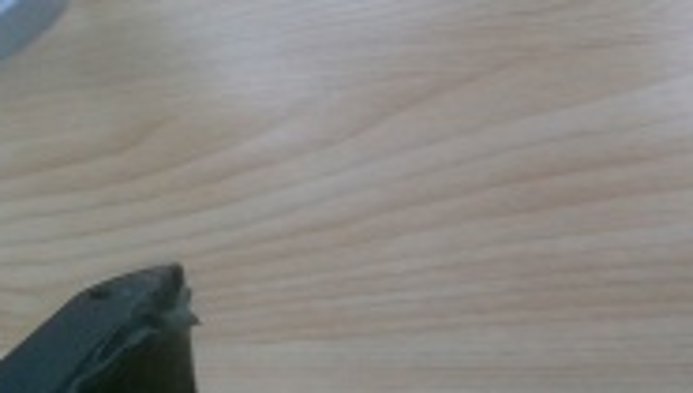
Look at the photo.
Prompt: what is distance of the spot at pixel (x=185, y=181) to the camera
In centimeters, please.
Response: The camera is 23.6 cm from the spot at pixel (x=185, y=181).

Prompt: what is distance of the spot at pixel (x=443, y=331) to the camera
In centimeters, please.
Response: The camera is 16.2 cm from the spot at pixel (x=443, y=331).

Prompt: what is distance of the spot at pixel (x=114, y=327) to the camera
In centimeters, please.
Response: The camera is 8.3 cm from the spot at pixel (x=114, y=327).

